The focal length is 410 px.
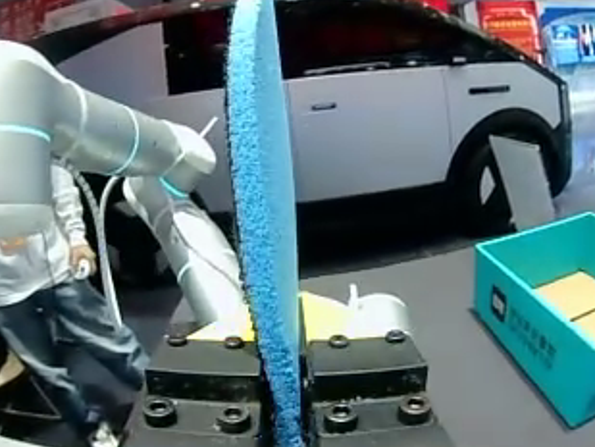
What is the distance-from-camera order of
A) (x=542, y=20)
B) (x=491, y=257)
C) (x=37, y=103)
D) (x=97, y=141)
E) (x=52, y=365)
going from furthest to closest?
(x=542, y=20), (x=52, y=365), (x=491, y=257), (x=97, y=141), (x=37, y=103)

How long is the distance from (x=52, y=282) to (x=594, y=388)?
1401 mm

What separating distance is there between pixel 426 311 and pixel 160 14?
253.9cm

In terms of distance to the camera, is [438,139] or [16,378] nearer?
[16,378]

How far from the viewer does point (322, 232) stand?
281.6 cm

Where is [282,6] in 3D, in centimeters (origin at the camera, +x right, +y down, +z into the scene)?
(-9.3, -138.4, 236.1)

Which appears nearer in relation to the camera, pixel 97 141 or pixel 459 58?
pixel 97 141

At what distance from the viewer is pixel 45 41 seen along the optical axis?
7.953 ft

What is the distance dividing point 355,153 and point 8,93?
2444 mm

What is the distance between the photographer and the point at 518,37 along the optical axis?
19.792 ft

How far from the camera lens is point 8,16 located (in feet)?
15.816

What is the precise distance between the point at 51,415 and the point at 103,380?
0.365 m

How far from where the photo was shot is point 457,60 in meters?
2.471

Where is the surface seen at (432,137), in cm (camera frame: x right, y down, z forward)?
(91.0, -55.1, 259.5)

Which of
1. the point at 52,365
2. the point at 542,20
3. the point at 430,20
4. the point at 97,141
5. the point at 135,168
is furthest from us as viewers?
the point at 542,20

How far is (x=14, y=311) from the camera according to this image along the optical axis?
1087 mm

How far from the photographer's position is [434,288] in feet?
2.865

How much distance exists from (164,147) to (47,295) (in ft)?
3.094

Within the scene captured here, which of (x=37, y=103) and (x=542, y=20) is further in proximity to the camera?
(x=542, y=20)

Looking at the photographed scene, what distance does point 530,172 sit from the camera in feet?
2.583

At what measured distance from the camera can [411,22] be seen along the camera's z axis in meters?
2.376

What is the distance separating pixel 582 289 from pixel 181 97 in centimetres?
243.6

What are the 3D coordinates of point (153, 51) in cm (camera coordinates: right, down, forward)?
(-97.1, -112.7, 242.9)
